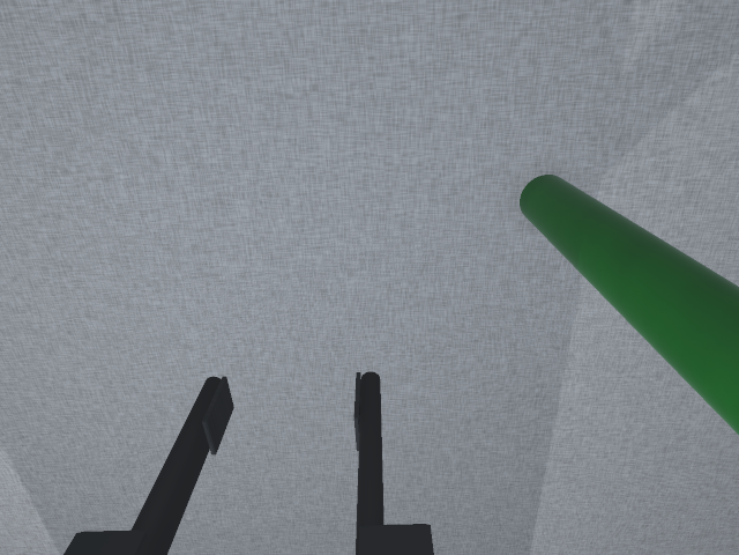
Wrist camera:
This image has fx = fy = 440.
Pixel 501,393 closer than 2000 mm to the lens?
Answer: Yes.
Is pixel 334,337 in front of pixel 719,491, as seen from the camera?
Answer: Yes.
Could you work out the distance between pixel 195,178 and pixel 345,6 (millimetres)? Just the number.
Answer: 386
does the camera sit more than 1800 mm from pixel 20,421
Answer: No.
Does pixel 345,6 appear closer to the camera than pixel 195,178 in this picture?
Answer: Yes.
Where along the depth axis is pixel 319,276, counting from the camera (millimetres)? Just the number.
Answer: 884
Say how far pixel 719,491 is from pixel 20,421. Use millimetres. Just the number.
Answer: 1741
